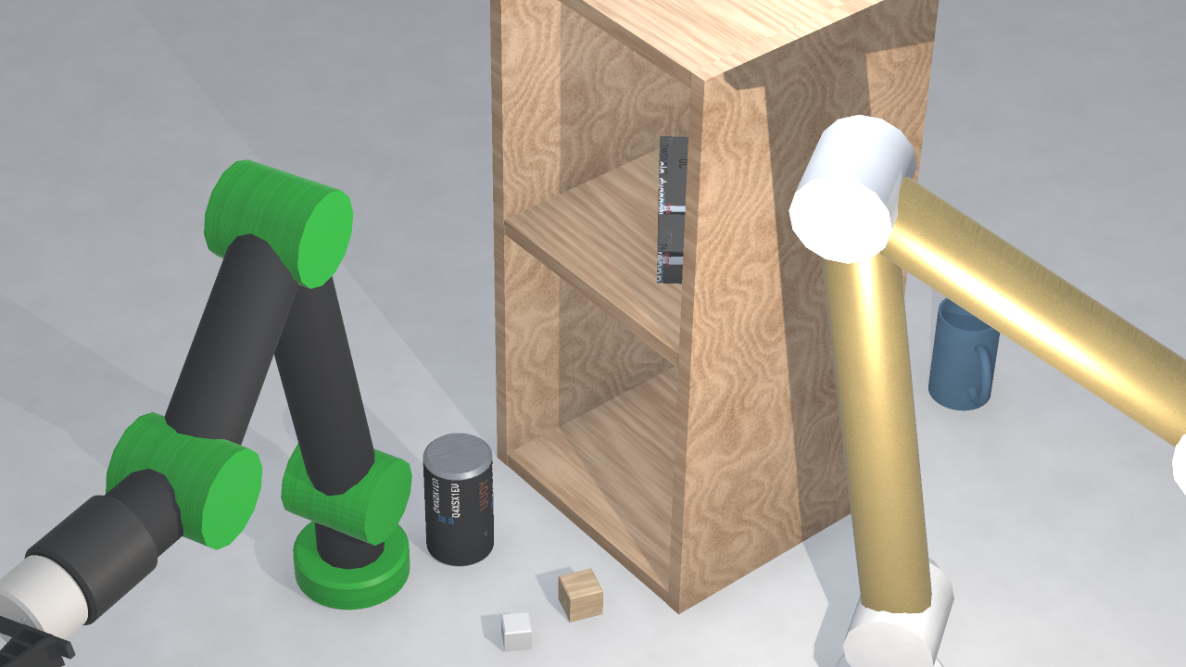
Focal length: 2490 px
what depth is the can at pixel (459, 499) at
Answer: Close to 2.35 metres.
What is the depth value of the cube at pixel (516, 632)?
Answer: Close to 2.31 metres.
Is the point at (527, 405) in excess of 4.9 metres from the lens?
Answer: no
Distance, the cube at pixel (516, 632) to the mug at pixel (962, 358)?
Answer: Just about 0.57 metres.
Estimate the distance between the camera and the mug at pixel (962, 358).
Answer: Roughly 2.56 metres from the viewpoint.
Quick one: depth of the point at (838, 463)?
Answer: I'd say 2.42 metres.
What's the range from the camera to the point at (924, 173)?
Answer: I'd say 2.94 metres.
